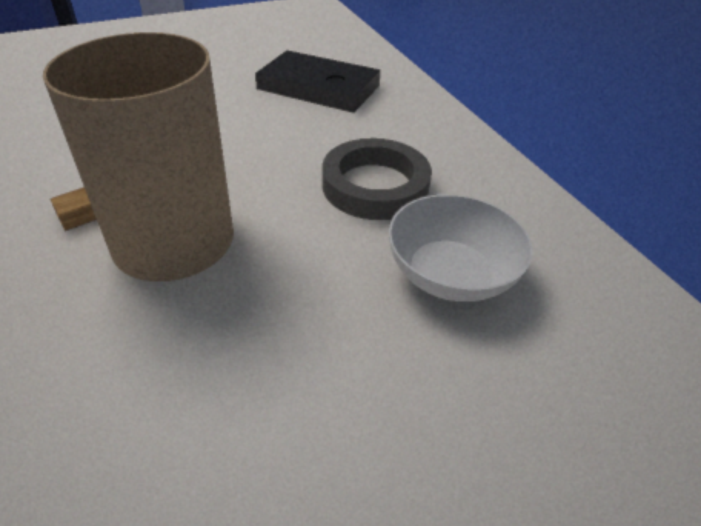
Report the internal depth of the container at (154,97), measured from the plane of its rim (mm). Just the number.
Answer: 167
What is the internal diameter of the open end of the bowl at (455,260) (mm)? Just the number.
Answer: 110
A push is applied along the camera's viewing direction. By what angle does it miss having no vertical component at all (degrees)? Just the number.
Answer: 45
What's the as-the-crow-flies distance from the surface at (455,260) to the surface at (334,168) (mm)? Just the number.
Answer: 155
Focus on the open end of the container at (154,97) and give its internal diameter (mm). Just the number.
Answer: 110
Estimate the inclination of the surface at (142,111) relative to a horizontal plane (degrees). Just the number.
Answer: 90
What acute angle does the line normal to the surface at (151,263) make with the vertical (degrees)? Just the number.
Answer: 89
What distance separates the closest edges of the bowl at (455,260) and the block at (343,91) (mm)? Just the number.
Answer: 231
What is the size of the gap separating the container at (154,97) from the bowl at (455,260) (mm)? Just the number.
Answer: 141
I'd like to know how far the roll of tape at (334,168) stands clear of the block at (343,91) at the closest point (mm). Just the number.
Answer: 98
